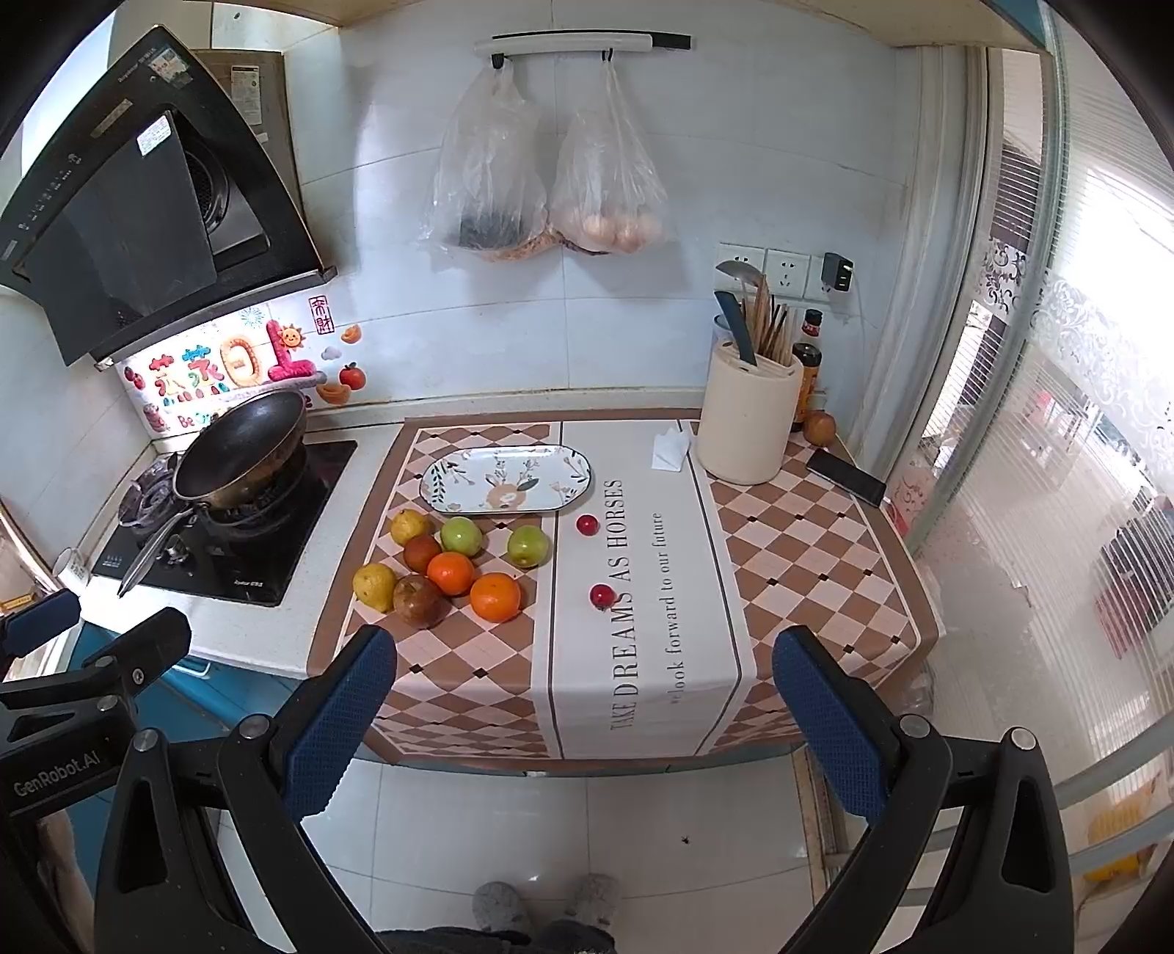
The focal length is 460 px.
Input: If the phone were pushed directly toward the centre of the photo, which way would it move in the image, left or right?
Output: Left.
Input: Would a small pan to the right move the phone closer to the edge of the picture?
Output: No.
